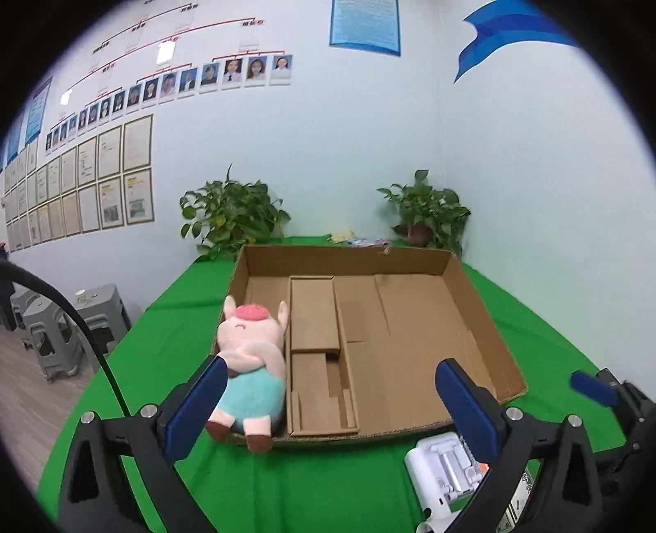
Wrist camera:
Prompt: Compared to point <247, 492>, how much farther from the lens is point <250, 80>? Tell me briefly.
Response: By about 0.758 m.

Prompt: camera distance: point <151, 146> less than point <310, 298>?
Response: No

Prompt: Looking at this photo, what's the depth of point <497, 358>? Tell me briefly.
Response: 0.345 m.

Prompt: Which sits further from the lens, point <185, 322> or point <146, 223>? Tell me briefly.
Response: Point <146, 223> lies farther out.

